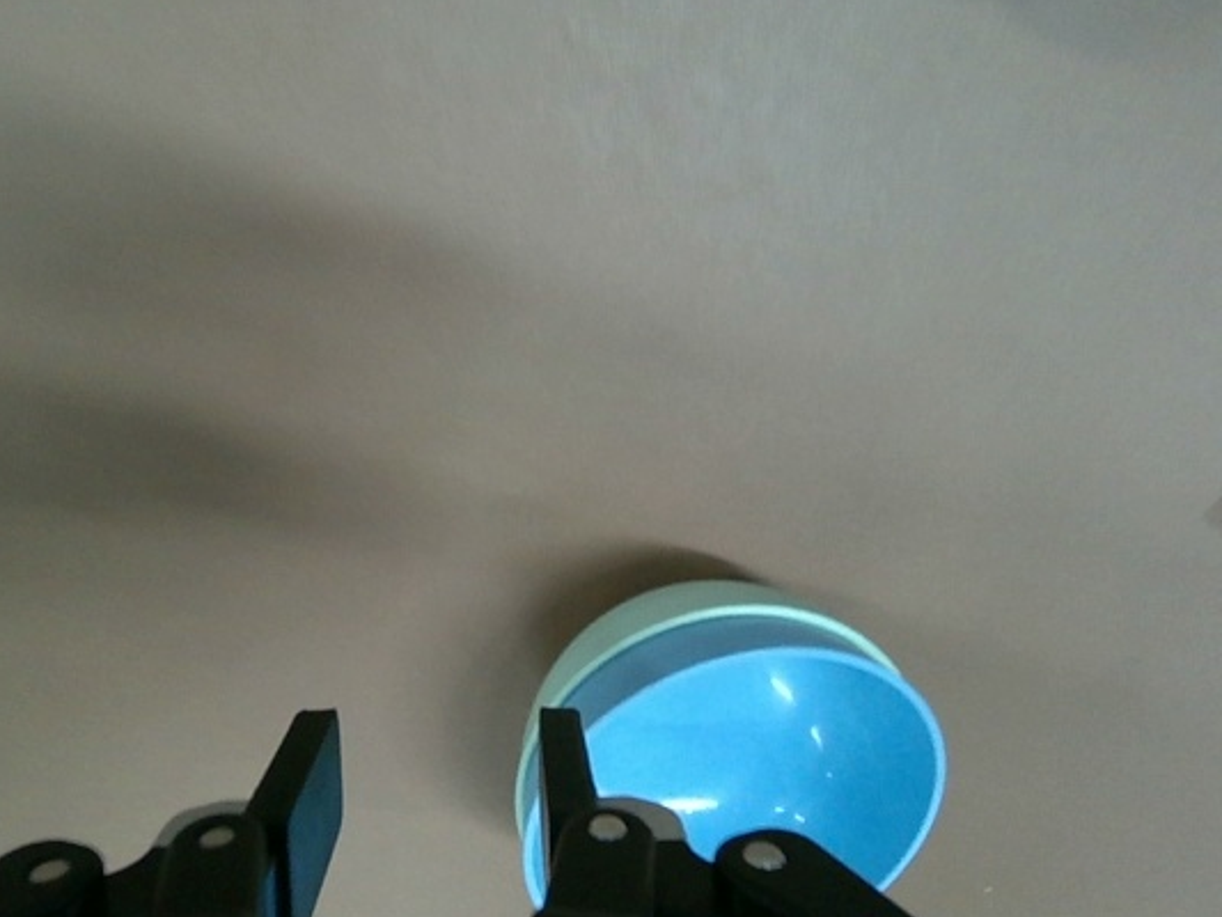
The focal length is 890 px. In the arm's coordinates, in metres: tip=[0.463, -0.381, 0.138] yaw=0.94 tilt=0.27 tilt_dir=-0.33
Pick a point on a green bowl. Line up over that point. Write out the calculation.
Green bowl: pixel (597, 656)
Spot straight below the gripper: (428, 463)
Gap right in the picture ≈ 0.049 m
Gap up in the picture ≈ -0.048 m
Picture right, in the arm's axes = (cos(yaw), sin(yaw)) = (cos(0.94), sin(0.94)) = (0.590, 0.808)
Picture up, in the arm's axes = (-sin(yaw), cos(yaw)) = (-0.808, 0.590)
Move = gap right × picture right + gap up × picture up = 0.049 × (0.590, 0.808) + (-0.048) × (-0.808, 0.590) = (0.068, 0.011) m
Goal = tip + move = (0.463, -0.381) + (0.068, 0.011) = (0.531, -0.370) m
Length of the move = √(0.068² + 0.011²) = 0.069 m
Lined up before moving (within 0.02 m)? 0.069 ≥ 0.02, so no
